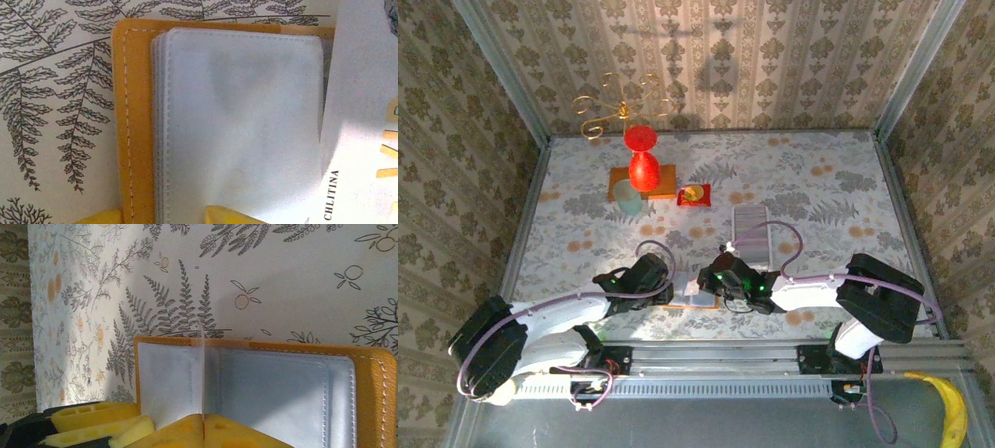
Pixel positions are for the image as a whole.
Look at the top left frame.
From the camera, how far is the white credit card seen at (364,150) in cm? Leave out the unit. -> 9.8
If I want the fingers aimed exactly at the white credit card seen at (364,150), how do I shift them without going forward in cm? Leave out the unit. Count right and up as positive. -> 6.5, 1.8
